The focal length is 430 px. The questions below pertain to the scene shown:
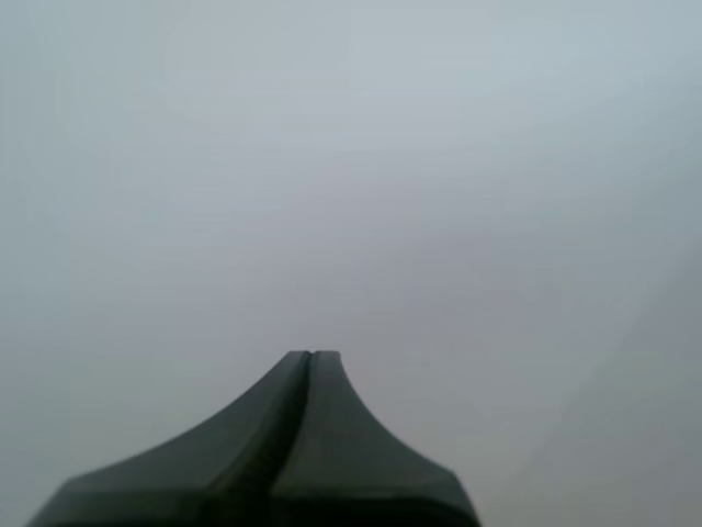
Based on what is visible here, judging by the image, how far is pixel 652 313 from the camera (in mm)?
449

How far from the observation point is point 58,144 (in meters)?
0.32

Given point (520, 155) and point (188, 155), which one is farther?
point (520, 155)

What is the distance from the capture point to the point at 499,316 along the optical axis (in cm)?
41.2

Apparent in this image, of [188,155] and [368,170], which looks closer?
[188,155]

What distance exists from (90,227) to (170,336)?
0.10 meters

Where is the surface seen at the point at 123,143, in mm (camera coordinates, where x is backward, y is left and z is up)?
(-328, 183, 92)

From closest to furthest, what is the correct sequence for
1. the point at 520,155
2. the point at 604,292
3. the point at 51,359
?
1. the point at 51,359
2. the point at 520,155
3. the point at 604,292

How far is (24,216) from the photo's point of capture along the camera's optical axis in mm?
318

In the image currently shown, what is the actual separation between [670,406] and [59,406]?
60.2cm

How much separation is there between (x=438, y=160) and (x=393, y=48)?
10.3 centimetres

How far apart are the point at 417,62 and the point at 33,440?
0.45 metres

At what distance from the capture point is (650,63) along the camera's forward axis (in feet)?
1.37

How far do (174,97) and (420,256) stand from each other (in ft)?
0.80

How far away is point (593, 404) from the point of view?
0.45 metres

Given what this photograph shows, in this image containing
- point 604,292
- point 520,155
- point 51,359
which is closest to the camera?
point 51,359

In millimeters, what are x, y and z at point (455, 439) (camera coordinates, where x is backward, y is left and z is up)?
(-419, -95, -175)

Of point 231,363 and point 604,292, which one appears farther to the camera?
point 604,292

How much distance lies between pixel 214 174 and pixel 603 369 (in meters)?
0.43

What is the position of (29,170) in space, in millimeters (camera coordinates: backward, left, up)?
(-316, 247, 69)

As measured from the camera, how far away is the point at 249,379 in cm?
36.8

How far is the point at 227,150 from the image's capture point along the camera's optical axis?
34.4 centimetres

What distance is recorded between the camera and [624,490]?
0.47m
